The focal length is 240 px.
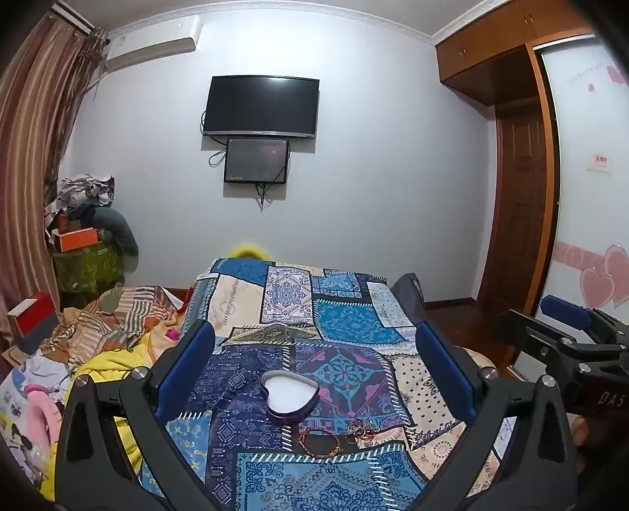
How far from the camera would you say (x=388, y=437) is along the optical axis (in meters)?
0.280

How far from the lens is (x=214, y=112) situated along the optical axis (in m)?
1.264

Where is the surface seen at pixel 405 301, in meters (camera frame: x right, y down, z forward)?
(0.645, 0.347, 1.630)

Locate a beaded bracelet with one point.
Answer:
(319,441)

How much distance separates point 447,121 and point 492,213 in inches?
37.04

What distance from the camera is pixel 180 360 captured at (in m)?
0.078

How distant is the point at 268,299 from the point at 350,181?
3.609 ft

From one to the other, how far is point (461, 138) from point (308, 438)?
2.284 m

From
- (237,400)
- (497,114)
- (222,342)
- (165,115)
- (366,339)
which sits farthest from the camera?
(497,114)

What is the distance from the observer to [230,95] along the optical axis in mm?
1253

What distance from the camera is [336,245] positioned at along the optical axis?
1699 mm

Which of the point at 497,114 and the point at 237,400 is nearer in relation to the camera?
the point at 237,400

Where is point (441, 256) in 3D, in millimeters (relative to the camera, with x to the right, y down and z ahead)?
(1082, 30, 1886)

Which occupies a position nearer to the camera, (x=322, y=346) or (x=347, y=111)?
(x=322, y=346)

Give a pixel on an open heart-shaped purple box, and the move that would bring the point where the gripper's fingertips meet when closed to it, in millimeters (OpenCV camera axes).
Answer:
(291, 396), offset (-40, 200, 214)

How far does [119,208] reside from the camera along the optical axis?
52.38 inches

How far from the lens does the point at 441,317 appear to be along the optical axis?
73.96 inches

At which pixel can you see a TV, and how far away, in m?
(260, 106), 1.311 m

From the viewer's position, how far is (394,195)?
168.0cm

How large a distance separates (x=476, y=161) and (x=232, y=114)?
205.4 cm
